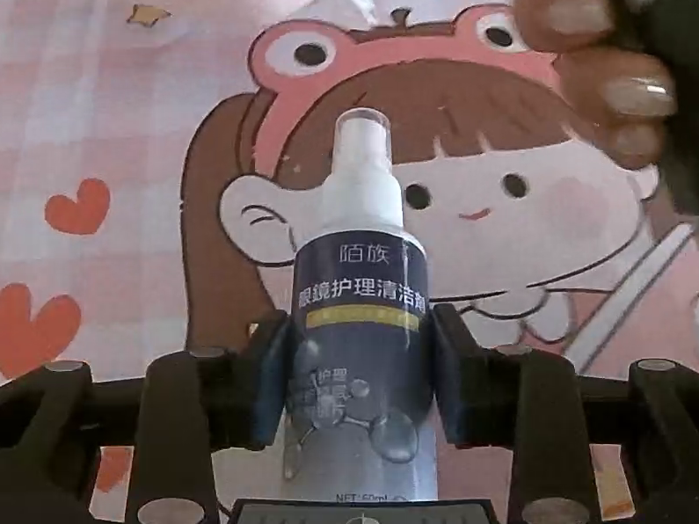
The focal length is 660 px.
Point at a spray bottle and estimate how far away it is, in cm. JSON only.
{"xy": [361, 372], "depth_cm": 12.0}
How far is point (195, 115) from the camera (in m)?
0.244
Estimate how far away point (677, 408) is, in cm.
7.7
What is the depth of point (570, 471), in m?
0.067
